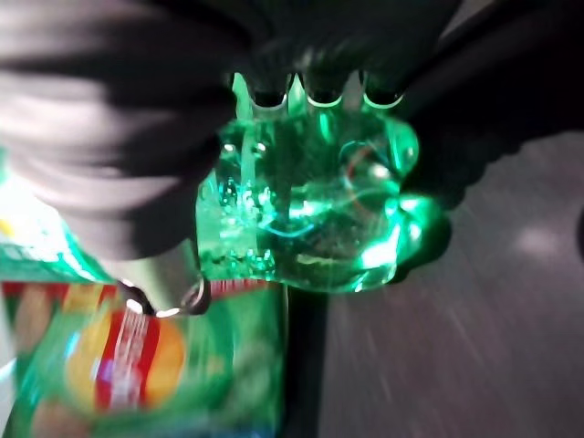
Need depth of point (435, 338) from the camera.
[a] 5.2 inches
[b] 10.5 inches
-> a
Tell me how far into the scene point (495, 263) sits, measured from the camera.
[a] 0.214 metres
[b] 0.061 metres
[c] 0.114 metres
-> c
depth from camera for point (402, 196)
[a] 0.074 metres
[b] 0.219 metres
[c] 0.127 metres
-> c
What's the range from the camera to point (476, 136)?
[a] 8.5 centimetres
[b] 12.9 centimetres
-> b
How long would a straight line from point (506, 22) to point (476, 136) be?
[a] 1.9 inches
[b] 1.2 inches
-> a
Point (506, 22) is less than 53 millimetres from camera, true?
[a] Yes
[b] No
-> b
